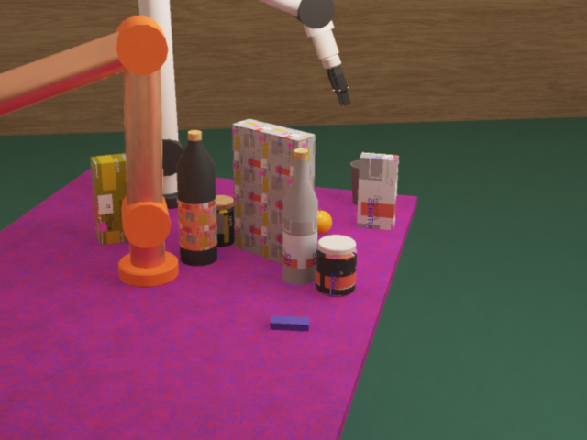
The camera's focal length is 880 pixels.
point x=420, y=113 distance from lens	19.0 feet.
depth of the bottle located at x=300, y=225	6.3 feet.
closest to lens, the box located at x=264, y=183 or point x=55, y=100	The box located at x=264, y=183.
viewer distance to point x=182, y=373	5.3 feet.
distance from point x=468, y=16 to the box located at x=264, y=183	13.0 feet.
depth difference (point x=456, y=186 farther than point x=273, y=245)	8.6 feet.
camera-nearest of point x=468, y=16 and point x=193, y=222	Point x=193, y=222.
